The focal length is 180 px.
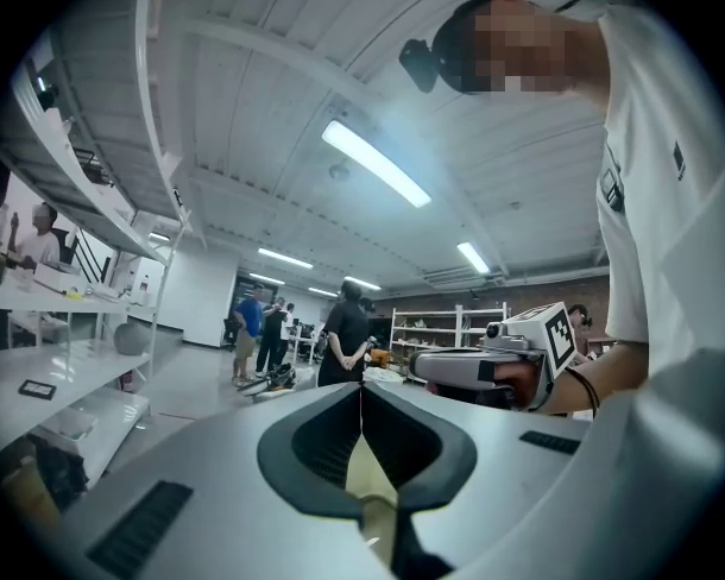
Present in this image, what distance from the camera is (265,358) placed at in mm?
3258

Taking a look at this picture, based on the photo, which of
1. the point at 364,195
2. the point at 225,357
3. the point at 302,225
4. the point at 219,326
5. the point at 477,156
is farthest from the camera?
the point at 219,326

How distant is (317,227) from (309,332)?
3.196 metres

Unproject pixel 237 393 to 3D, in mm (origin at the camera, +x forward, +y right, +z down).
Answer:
(2145, -1899, 1573)

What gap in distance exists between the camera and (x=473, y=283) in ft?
13.265

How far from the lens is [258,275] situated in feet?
17.230

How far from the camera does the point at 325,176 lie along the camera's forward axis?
2081 mm

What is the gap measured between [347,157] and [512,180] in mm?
1924

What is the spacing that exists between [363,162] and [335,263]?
3.626 m

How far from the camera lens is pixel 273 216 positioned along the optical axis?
3.039 m

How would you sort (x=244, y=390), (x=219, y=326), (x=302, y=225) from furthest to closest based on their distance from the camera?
(x=219, y=326) > (x=302, y=225) > (x=244, y=390)

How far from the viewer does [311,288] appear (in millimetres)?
5716

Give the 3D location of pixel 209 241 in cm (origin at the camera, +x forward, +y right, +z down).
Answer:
(417.5, -441.0, -142.4)

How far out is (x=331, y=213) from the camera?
9.333 ft

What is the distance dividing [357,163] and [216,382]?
3881 mm

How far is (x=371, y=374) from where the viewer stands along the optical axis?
2096 millimetres

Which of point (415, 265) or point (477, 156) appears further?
point (415, 265)

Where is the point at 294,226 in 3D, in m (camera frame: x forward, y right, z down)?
(3.327, -1.351, -1.269)

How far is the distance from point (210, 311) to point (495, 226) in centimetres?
695.3

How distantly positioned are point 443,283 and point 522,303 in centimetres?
192.5

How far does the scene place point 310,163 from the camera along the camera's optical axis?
6.184ft

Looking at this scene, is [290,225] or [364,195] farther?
[290,225]

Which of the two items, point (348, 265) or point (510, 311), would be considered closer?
point (510, 311)
